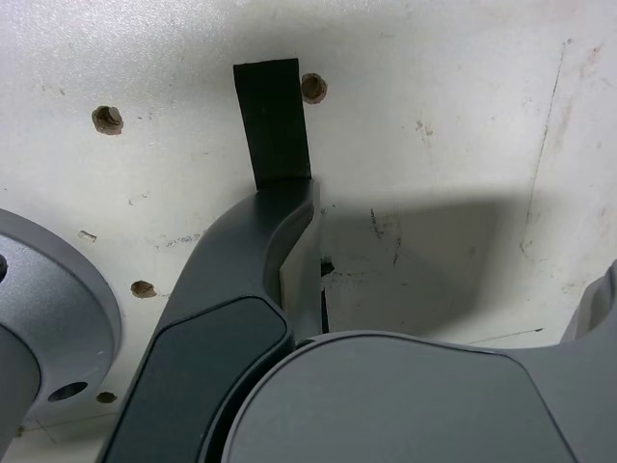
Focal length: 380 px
<question>Given 3 inches, is the spot at pixel (203, 161) nearer the camera than that?
Options: Yes | No</question>
<answer>No</answer>
<question>Given 6.1 inches, is the spot at pixel (34, 163) nearer the camera than that?
Options: Yes | No</question>
<answer>Yes</answer>
<question>Given 4 inches, is the spot at pixel (607, 174) nearer the camera than that?
Options: Yes | No</question>
<answer>No</answer>
<question>Given 10 inches, is the spot at pixel (551, 231) nearer the camera than that?
Options: No | Yes</question>
<answer>Yes</answer>
<question>Given 2.9 inches, is the spot at pixel (203, 189) nearer the camera than that?
Options: No | Yes</question>
<answer>No</answer>
<question>Given 8 inches, is the spot at pixel (376, 241) nearer the camera than that?
Options: No | Yes</question>
<answer>Yes</answer>
<question>Quick check: how far is the spot at pixel (203, 189) from the spot at pixel (551, 231)?
Options: 6 inches | 4 inches</question>
<answer>6 inches</answer>
